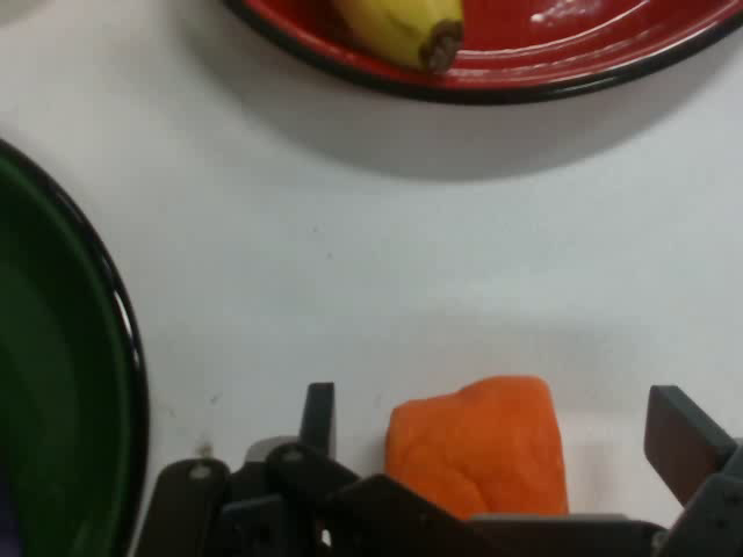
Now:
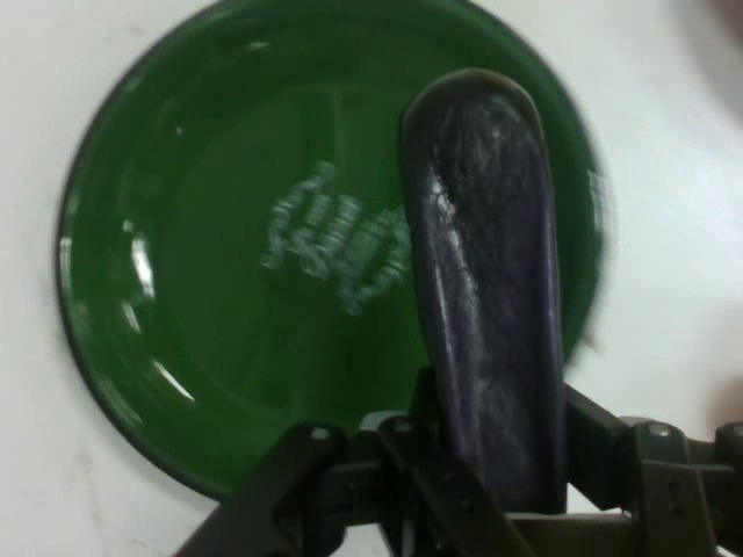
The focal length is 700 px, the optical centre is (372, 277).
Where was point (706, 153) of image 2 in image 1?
[282, 200]
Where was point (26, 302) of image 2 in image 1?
out of view
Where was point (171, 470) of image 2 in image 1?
out of view
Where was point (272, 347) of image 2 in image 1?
out of view
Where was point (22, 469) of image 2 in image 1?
out of view
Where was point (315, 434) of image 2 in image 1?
on the gripper
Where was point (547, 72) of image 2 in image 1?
[31, 172]
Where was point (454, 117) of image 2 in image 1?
out of view
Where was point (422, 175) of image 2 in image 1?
moved
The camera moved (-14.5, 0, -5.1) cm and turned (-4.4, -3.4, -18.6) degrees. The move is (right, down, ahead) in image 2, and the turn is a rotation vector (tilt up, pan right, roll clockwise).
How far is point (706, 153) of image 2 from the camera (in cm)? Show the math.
Match in image 1: (282, 200)
Lens distortion: small
Without the rotation = (282, 200) rotated by (4.4, 3.4, 18.6) degrees = (360, 128)
Disparity in x = 360 - 706 = -346 px
Pixels from centre = 360 - 372 = -12 px
Depth = (focal length · move right - pixels from centre · move ahead) / disparity = (700 · (-14.5) - (-12) · (-5.1)) / (-346) = (-10150 - 61.2) / (-346) = -10211.2 / (-346) = 29.5 cm
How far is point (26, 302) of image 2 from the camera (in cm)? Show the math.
Match in image 1: out of view, so can't triangulate
Estimated depth ≈ 32.3 cm
